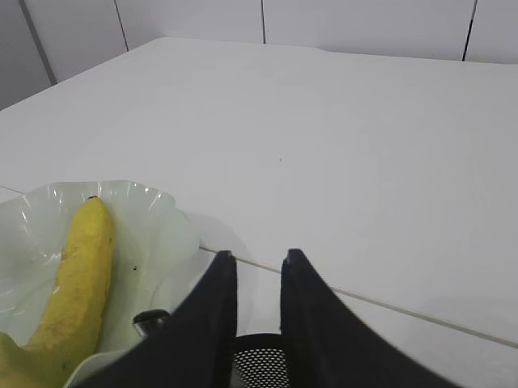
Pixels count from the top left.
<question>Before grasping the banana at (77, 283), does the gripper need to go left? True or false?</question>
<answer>True.</answer>
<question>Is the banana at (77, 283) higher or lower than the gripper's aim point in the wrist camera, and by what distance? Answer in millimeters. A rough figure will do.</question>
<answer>121 millimeters down.</answer>
